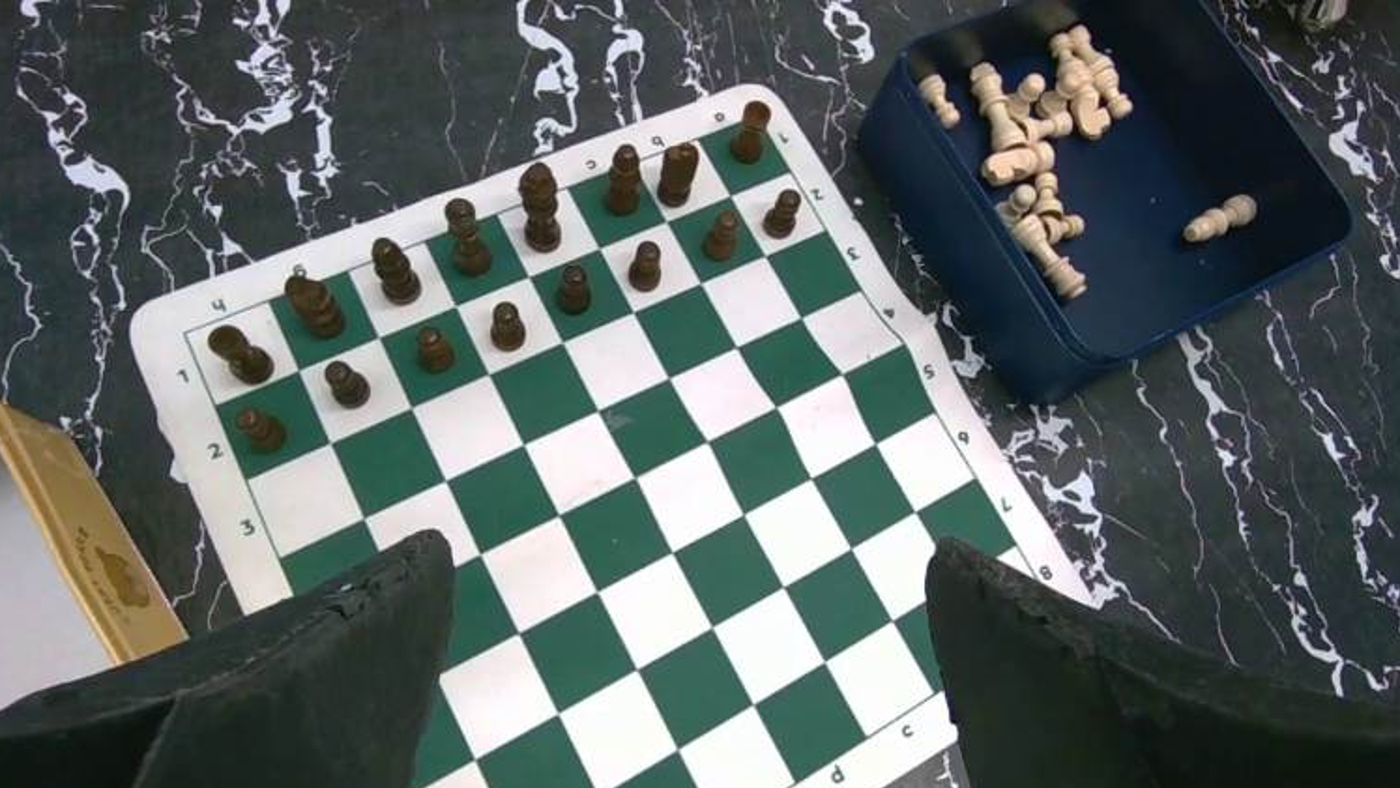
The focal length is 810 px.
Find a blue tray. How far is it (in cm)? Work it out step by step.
Pixel: (1208, 145)
Edge pixels: (929, 264), (1249, 69)
Apparent size = sqrt((1249 - 929)**2 + (264 - 69)**2) = 375 px
Actual size ~ 19.8 cm
Distance = focal length * actual size / apparent size = 810 * 19.8 / 375 = 42.8 cm
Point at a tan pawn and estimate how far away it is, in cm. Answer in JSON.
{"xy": [1213, 223], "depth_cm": 43.4}
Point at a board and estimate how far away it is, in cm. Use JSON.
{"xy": [689, 476], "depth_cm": 36.8}
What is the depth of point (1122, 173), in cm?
45.2
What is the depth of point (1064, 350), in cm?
35.8
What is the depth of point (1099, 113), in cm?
44.4
